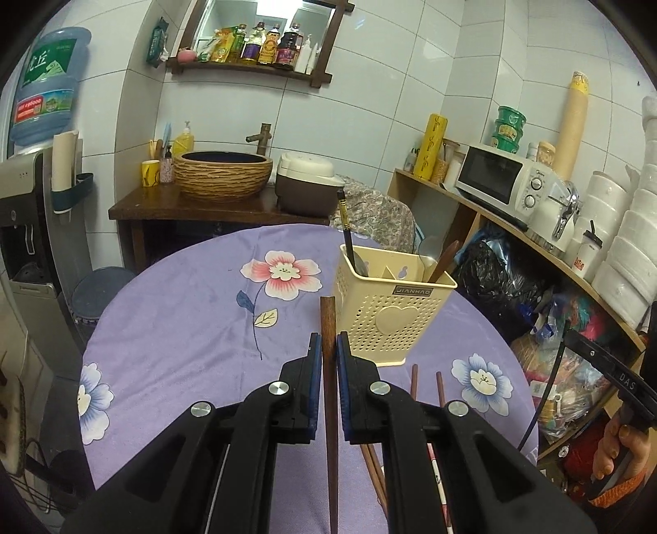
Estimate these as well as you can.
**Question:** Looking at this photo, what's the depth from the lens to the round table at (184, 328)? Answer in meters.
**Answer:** Approximately 0.309 meters.

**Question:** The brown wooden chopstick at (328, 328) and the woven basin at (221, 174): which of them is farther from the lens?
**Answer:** The woven basin is the farther one.

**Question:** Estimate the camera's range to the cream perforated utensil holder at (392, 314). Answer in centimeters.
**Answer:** 28.2 centimeters.

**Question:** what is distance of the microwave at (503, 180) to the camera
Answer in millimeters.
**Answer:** Close to 767 millimeters.

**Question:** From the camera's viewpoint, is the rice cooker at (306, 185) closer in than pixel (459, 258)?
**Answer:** Yes.

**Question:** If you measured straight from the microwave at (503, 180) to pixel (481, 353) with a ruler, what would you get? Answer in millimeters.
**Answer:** Around 745 millimeters, point to point.

